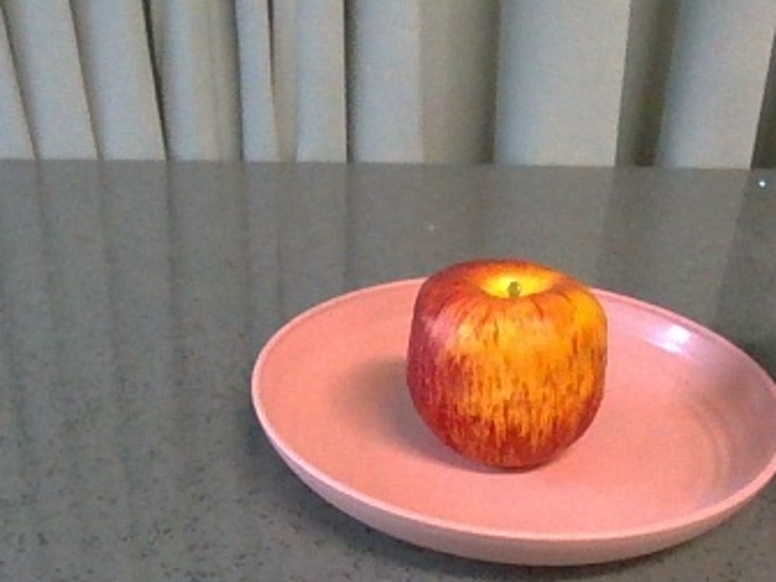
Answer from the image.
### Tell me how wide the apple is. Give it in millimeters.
66

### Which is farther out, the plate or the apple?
plate

